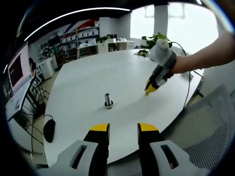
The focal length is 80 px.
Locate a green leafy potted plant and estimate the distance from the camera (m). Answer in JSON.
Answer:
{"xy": [154, 38], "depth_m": 0.766}

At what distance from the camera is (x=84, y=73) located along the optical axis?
1.833ft

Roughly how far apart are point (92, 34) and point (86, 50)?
125.7 cm

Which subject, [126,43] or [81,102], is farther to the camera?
[126,43]

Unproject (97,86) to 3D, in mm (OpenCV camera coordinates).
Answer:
(-142, -23, 434)

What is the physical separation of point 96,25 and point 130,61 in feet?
15.659

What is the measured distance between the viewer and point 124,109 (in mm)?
312

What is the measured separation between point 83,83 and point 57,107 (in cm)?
23.1

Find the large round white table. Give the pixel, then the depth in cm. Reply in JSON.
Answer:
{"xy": [84, 77], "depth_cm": 51.9}

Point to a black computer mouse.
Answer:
(48, 129)

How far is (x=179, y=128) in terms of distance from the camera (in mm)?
223

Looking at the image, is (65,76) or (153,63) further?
(153,63)

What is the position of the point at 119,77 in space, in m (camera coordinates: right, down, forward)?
(-0.019, -0.083, 0.502)

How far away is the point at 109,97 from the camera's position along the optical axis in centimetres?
28.8

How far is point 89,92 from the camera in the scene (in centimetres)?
38.8

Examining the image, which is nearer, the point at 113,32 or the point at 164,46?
the point at 164,46

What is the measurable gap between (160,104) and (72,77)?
2.088 feet

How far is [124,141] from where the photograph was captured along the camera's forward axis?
211 millimetres

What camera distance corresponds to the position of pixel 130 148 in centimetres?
19.0

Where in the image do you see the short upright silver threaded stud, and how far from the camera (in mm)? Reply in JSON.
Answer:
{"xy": [107, 100], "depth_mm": 290}

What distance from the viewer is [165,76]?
0.220 metres
